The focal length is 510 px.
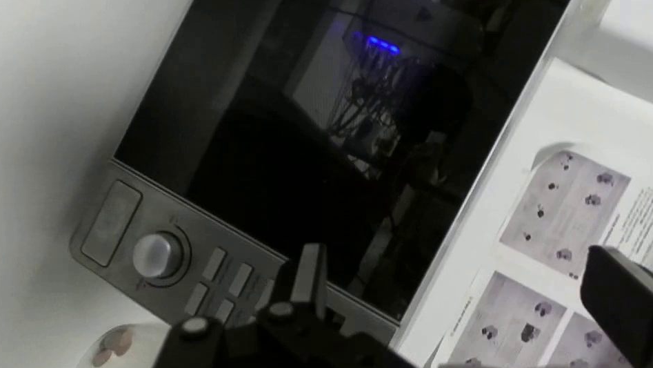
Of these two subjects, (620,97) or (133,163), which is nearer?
(133,163)

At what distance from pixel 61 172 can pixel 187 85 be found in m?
0.101

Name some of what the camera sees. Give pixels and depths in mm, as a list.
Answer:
- control strip (195, 261): 330 mm
- silver-grey microwave (324, 134): 318 mm

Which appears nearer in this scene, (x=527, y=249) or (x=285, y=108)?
(x=285, y=108)

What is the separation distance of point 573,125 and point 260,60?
53.9cm

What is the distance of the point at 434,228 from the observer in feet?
0.949

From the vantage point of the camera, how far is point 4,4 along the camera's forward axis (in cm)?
27.4

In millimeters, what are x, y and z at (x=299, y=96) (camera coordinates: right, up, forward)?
(-16, 55, 325)

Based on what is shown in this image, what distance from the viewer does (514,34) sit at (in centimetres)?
29.2

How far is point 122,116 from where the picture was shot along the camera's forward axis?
0.370 meters

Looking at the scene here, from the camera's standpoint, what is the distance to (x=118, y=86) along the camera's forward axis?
0.356 m

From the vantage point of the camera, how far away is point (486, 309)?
670mm

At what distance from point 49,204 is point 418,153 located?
24.7 centimetres

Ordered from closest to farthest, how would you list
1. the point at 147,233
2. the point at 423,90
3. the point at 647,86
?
the point at 423,90
the point at 147,233
the point at 647,86

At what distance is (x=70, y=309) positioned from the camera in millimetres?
420

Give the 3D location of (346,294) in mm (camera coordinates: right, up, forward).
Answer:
(12, -66, 298)

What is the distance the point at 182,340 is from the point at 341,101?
23.0cm

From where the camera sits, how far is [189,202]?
0.337m
